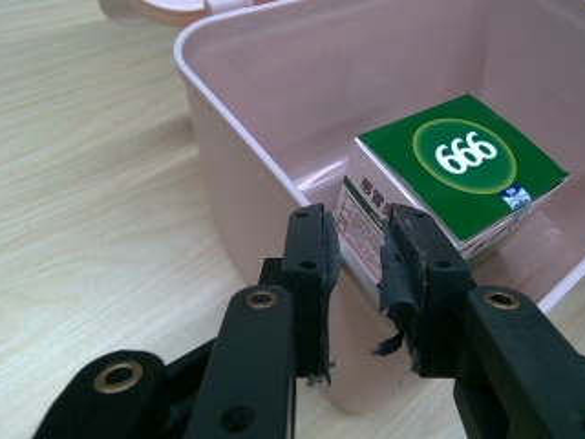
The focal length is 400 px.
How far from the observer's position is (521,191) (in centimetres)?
18.4

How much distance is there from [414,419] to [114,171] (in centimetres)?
24.0

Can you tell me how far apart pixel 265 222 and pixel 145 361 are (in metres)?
0.099

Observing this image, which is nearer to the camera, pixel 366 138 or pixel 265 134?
pixel 366 138

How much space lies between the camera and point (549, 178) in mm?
189

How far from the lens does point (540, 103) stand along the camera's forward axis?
244 mm

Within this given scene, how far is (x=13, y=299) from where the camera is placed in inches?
8.78

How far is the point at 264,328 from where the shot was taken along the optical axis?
2.50 inches

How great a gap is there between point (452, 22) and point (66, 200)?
27.1 cm

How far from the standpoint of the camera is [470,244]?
0.563ft

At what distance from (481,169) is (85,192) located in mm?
239

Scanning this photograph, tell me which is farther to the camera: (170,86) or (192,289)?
(170,86)

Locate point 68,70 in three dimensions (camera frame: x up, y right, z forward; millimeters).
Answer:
(121, -180, 334)

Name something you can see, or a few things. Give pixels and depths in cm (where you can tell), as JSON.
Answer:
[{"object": "wall", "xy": [247, 183]}, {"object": "carton", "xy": [461, 160], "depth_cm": 19.2}]

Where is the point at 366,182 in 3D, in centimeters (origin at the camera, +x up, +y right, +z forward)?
(2.0, 3.9, 20.6)

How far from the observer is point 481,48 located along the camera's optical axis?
0.260 meters

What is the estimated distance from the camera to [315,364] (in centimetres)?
7.9

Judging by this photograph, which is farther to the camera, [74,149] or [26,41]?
[26,41]
